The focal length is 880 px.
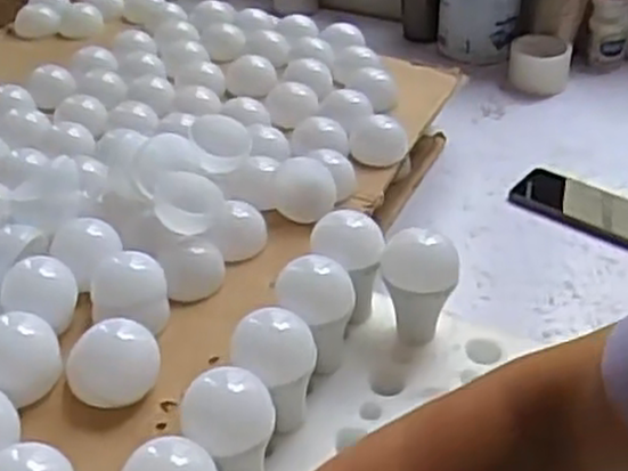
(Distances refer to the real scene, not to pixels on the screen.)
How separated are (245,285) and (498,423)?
0.43 metres

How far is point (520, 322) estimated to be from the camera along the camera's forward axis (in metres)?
0.94

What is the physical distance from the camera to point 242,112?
3.300 ft

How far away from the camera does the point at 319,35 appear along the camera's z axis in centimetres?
120.8

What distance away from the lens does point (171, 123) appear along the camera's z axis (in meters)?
1.02

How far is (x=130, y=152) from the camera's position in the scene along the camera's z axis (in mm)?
883

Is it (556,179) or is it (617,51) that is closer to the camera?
(556,179)

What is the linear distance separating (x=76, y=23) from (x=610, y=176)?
0.79m

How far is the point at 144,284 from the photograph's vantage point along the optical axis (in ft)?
2.52

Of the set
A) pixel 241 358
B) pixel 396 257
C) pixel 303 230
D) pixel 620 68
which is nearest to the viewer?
pixel 241 358

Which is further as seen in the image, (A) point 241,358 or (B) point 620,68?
(B) point 620,68

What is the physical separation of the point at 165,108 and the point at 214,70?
11.4 centimetres

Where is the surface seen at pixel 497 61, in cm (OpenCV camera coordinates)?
(30.2, -28.8, 145.0)

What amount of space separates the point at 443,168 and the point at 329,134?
233mm

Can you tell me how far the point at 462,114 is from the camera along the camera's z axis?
50.07 inches

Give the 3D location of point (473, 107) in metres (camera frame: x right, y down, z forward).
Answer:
(0.233, -0.188, 1.292)

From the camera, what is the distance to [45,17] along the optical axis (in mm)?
1282

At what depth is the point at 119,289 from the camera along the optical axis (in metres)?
0.76

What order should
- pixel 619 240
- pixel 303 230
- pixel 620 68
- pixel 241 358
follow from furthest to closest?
1. pixel 620 68
2. pixel 619 240
3. pixel 303 230
4. pixel 241 358

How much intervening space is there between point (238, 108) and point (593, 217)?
0.45 meters

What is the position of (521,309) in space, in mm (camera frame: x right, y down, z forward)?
(217, 76, 957)

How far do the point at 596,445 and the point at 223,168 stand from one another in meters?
0.56

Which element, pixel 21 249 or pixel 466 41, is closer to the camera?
pixel 21 249
